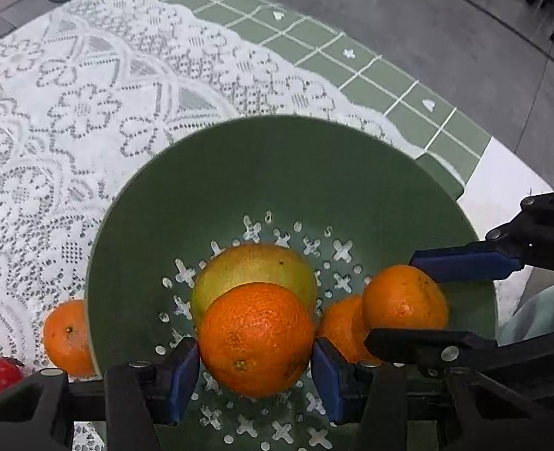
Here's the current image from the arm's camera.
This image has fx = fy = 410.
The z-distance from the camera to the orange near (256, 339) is 13.7 cm.
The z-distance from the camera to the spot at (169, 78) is 34.2 cm.
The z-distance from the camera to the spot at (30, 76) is 33.1 cm.
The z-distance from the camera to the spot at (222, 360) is 13.9 cm.
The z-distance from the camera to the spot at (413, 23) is 130.6 cm.
